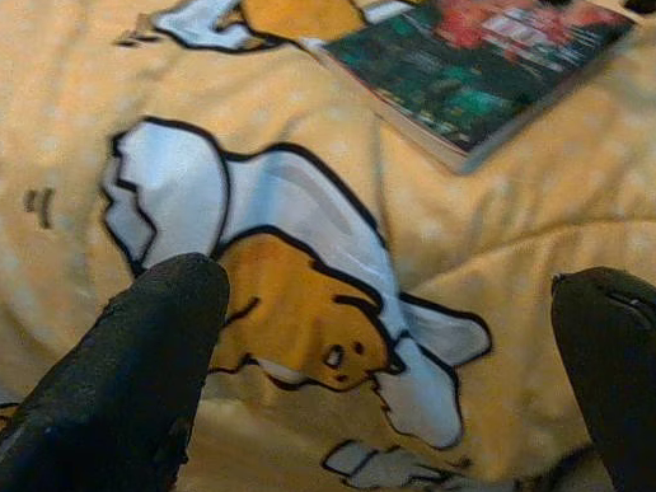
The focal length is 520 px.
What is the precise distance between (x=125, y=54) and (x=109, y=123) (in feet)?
0.22

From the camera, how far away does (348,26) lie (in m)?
0.39

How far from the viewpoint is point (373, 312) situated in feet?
1.02

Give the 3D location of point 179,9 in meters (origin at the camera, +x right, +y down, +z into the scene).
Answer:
(-0.114, -0.183, 0.399)

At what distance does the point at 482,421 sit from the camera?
1.212 feet

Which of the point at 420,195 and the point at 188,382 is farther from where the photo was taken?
the point at 420,195

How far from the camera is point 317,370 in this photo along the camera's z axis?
356 mm

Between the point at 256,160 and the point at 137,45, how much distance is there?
0.14 m

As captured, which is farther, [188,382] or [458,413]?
[458,413]

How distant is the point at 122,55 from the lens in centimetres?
37.6

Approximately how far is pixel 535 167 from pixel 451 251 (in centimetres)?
7.8

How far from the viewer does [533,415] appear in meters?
0.36

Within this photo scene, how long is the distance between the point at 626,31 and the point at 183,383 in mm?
430

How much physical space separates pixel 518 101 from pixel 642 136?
8.5 cm

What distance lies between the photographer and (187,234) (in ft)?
1.08

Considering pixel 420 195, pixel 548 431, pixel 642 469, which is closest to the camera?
pixel 642 469

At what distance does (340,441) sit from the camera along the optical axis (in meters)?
0.44

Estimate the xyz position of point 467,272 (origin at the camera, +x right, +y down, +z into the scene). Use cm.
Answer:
(8.7, 1.7, 32.1)

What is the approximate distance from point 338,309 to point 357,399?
91 mm

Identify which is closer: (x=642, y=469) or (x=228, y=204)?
(x=642, y=469)

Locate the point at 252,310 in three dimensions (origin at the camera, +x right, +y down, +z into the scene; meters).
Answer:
(-0.050, 0.043, 0.343)

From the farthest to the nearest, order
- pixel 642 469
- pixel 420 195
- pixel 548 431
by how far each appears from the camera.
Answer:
pixel 548 431
pixel 420 195
pixel 642 469

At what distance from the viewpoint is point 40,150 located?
1.120ft
